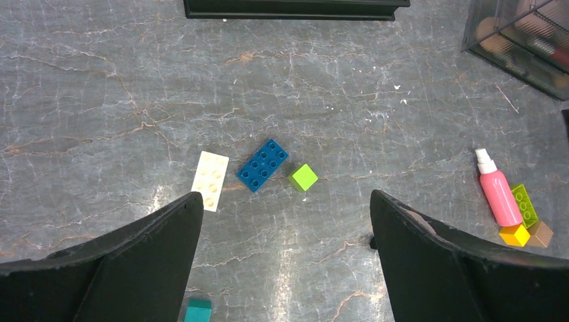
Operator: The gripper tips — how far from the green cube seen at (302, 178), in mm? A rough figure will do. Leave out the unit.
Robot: 204
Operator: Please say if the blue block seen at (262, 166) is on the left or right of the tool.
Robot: left
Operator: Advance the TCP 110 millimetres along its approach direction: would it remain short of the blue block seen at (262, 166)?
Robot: yes
